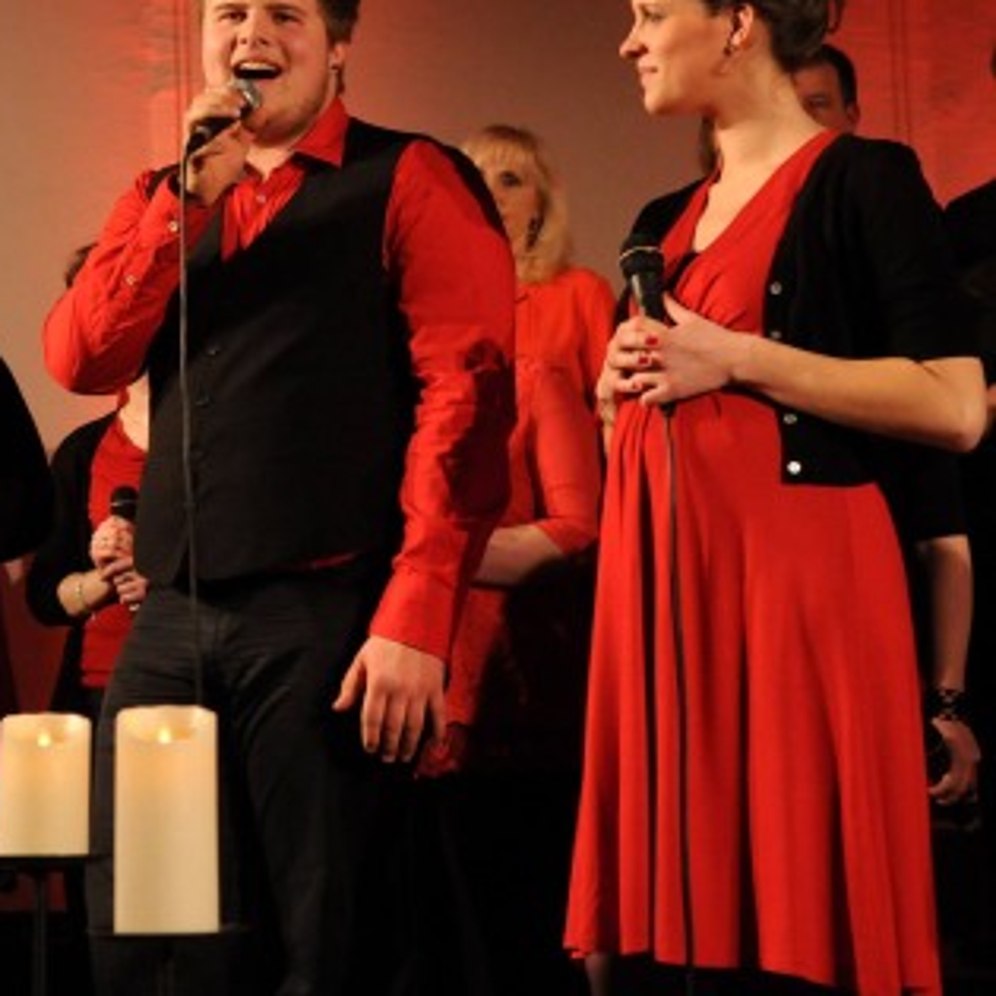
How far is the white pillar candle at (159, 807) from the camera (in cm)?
378.7
